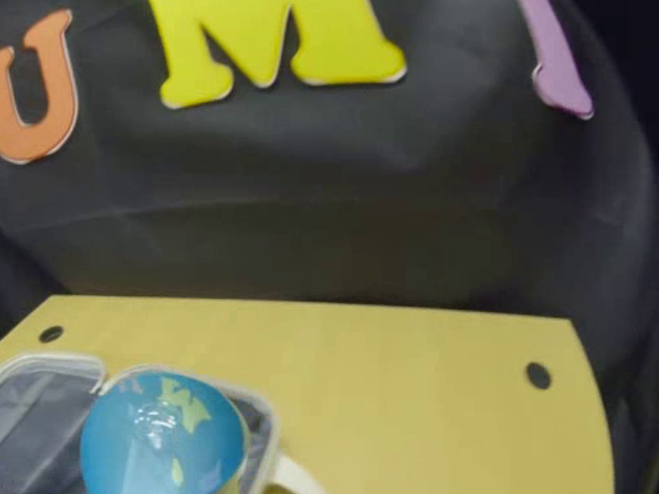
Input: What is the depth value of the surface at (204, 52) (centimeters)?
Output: 57.6
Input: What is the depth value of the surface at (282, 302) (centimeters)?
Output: 71.6
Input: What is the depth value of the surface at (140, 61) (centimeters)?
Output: 59.9
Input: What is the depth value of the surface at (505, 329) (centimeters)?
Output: 61.8
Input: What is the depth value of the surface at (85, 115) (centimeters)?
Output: 64.6
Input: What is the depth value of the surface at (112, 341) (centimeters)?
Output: 61.4
